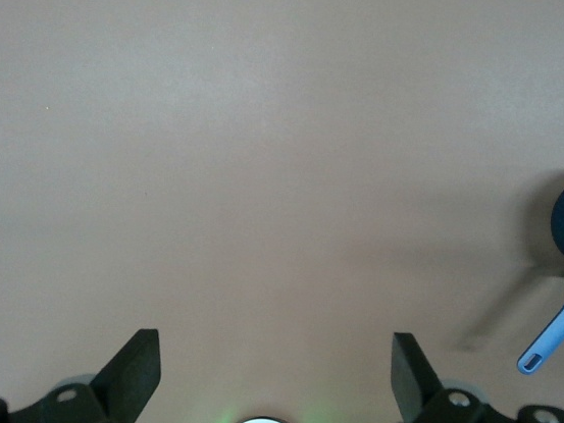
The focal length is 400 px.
pixel x=413, y=224 depth (mm): 628
distance between pixel x=107, y=310 and pixel x=422, y=403 (mm): 696
estimated depth of pixel x=493, y=71 (mm): 573
shallower of pixel x=214, y=41 and pixel x=213, y=329: pixel x=214, y=41
farther item, pixel x=107, y=310 vs pixel x=422, y=403: pixel x=107, y=310
